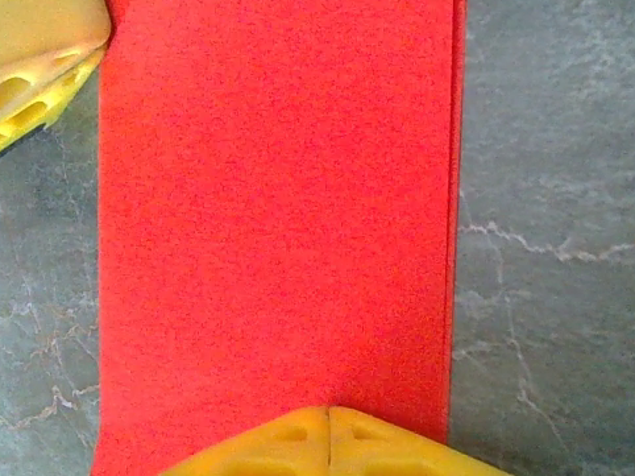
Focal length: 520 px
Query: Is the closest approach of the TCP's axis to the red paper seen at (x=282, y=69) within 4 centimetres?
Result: No.
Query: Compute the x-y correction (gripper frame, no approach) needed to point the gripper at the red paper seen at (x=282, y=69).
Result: Left 1.0 centimetres, then up 5.9 centimetres.
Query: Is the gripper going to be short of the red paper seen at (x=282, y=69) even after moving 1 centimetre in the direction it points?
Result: Yes.
